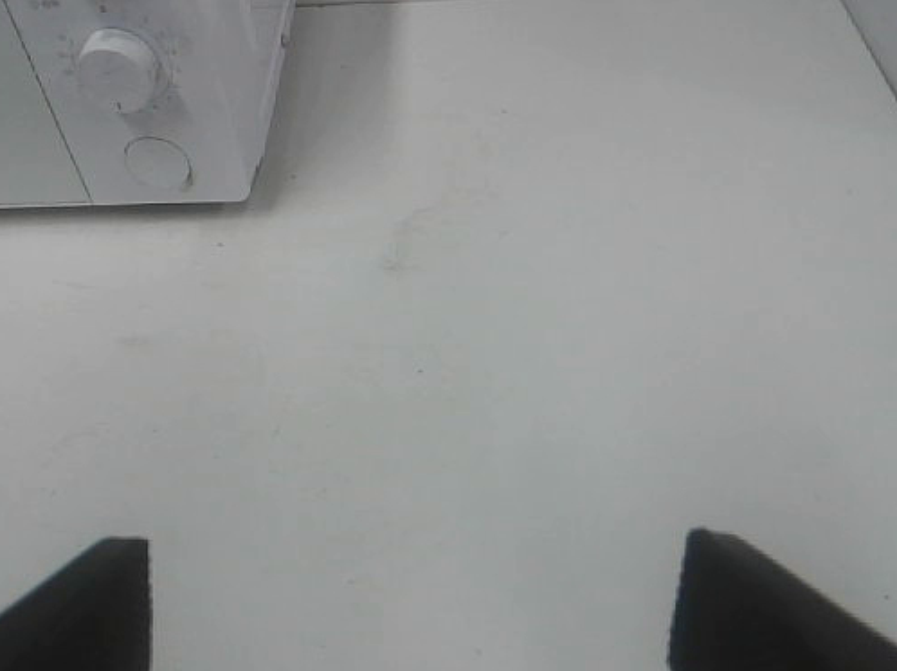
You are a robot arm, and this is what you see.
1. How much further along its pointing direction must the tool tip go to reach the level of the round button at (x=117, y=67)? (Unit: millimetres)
Estimated 357 millimetres.
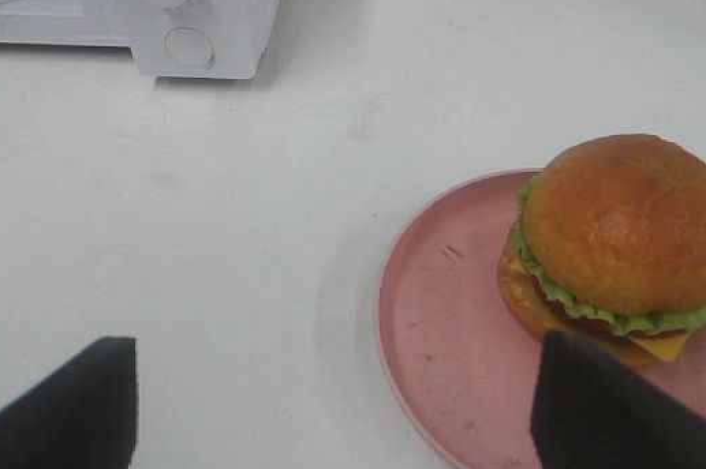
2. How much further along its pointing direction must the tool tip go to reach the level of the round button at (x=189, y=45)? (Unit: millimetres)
Estimated 412 millimetres.
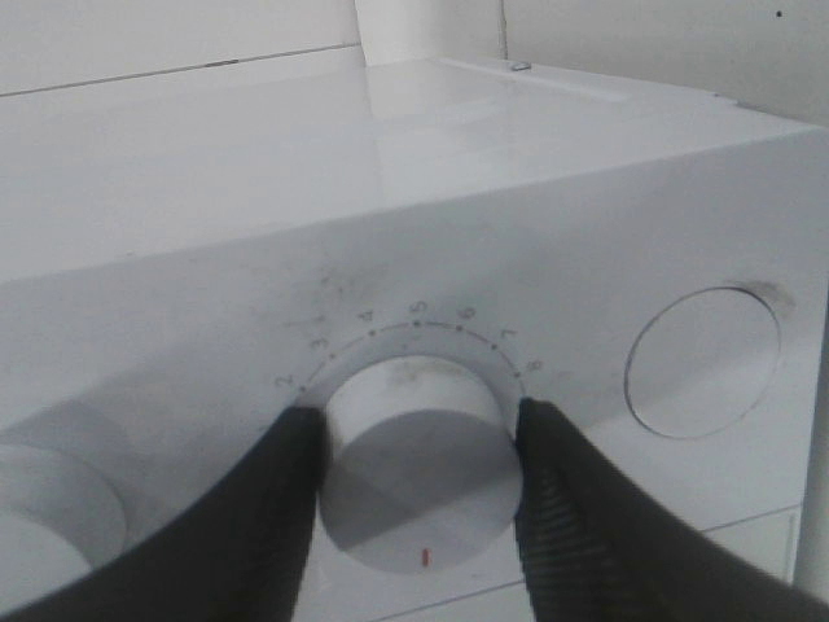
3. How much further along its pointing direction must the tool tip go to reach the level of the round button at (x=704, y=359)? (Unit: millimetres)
Estimated 18 millimetres.
